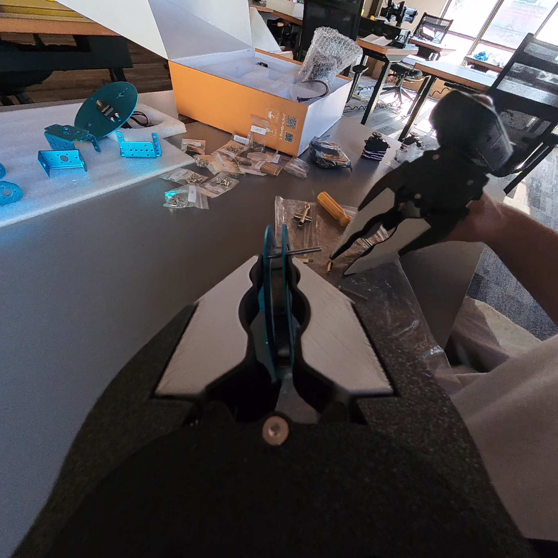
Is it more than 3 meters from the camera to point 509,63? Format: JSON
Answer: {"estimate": false}
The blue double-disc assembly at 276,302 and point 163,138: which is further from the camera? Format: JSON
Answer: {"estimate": "point 163,138"}
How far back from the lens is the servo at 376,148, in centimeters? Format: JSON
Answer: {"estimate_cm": 50}
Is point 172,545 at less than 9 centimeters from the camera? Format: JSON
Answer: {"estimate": true}
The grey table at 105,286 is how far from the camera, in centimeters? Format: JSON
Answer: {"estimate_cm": 23}
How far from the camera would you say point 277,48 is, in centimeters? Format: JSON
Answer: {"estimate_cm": 258}
